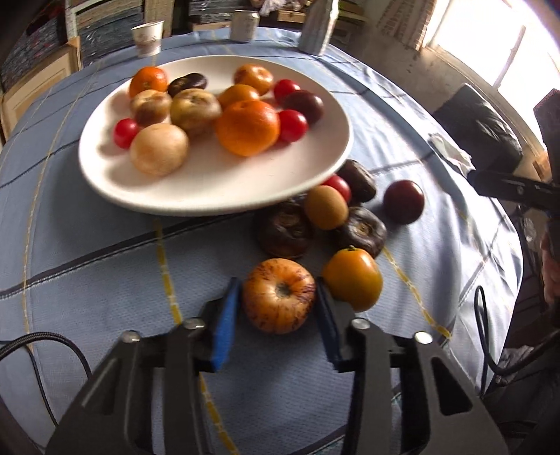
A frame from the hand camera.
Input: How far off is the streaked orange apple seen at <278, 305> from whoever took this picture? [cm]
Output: Depth: 9.9 cm.
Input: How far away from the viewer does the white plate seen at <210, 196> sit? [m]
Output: The white plate seen at <210, 196> sits about 0.140 m away.
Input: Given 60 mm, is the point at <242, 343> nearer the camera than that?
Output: no
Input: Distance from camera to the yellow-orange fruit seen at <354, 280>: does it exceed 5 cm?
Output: yes
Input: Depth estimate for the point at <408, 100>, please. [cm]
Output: Maybe 33.7 cm.
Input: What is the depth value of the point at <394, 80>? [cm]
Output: 111.1 cm.
